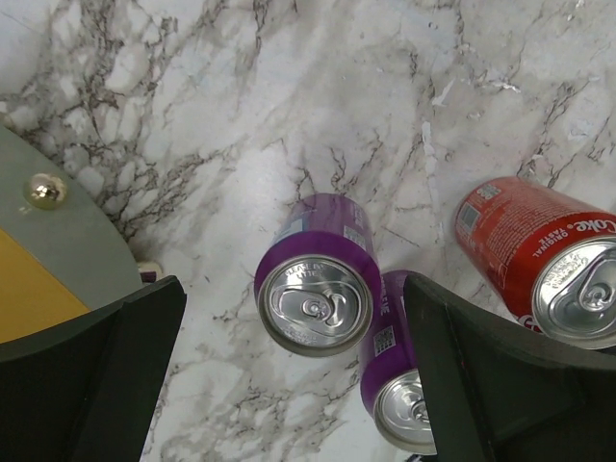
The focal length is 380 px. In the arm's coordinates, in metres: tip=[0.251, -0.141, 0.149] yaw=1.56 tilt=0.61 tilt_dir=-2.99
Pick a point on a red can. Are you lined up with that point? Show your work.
Red can: pixel (542, 244)
Where the gripper would land, going straight down: (300, 264)
Error right in the picture ≈ 0.107 m
Error up in the picture ≈ 0.009 m
Picture right, in the arm's axes = (cos(yaw), sin(yaw)) = (cos(1.56), sin(1.56)) = (0.011, 1.000)
Picture up, in the arm's axes = (-sin(yaw), cos(yaw)) = (-1.000, 0.011)
Move = error right · picture right + error up · picture up = 0.107 · (0.011, 1.000) + 0.009 · (-1.000, 0.011) = (-0.008, 0.107) m
New position = tip + move = (0.251, -0.141) + (-0.008, 0.107) = (0.243, -0.034) m
Length of the move = √((-0.008)² + 0.107²) = 0.107 m
Lined up (within 0.02 m)? 0.107 ≥ 0.02, so no
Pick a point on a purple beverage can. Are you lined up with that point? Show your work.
Purple beverage can: pixel (318, 276)
Where the gripper would land, going straight down: (300, 264)
Error right in the picture ≈ 0.008 m
Error up in the picture ≈ -0.006 m
Picture right, in the arm's axes = (cos(yaw), sin(yaw)) = (cos(1.56), sin(1.56)) = (0.011, 1.000)
Picture up, in the arm's axes = (-sin(yaw), cos(yaw)) = (-1.000, 0.011)
Move = error right · picture right + error up · picture up = 0.008 · (0.011, 1.000) + (-0.006) · (-1.000, 0.011) = (0.006, 0.008) m
New position = tip + move = (0.251, -0.141) + (0.006, 0.008) = (0.257, -0.133) m
Length of the move = √(0.006² + 0.008²) = 0.010 m
Lined up (within 0.02 m)? 0.010 < 0.02, so yes
